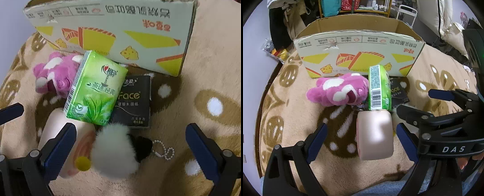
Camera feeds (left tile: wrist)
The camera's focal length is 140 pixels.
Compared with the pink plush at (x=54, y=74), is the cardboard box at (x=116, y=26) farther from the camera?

no

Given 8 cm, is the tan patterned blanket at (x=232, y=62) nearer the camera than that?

no

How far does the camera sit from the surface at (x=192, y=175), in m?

0.134 m

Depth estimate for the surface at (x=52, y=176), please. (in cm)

7.0 cm

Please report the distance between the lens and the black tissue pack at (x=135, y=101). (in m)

0.158 m

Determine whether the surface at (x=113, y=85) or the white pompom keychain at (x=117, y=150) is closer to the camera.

the white pompom keychain at (x=117, y=150)

